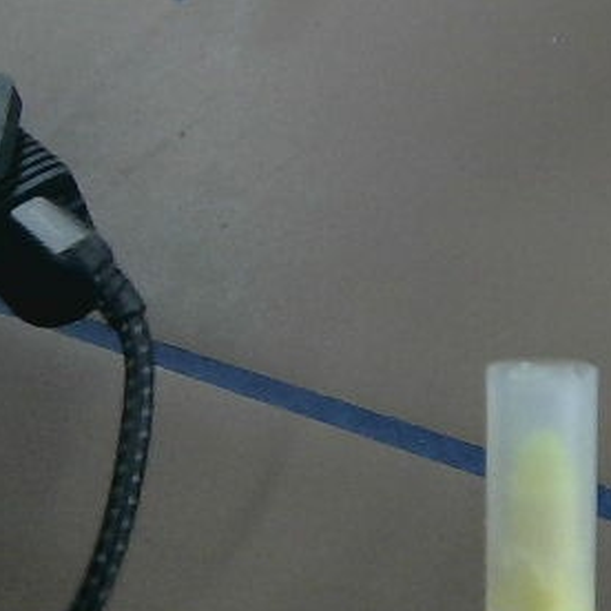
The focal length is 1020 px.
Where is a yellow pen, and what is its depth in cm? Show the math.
Position in the image: (543, 408)
Edges: (488, 551), (594, 551)
Apparent size = 594 - 488 = 106 px
Physical size: about 1.4 cm
Distance = focal length * physical size / apparent size = 1020 * 1.4 / 106 = 13.5 cm
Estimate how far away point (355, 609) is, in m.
0.313
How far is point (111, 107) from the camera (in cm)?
52.0
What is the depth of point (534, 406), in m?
0.132
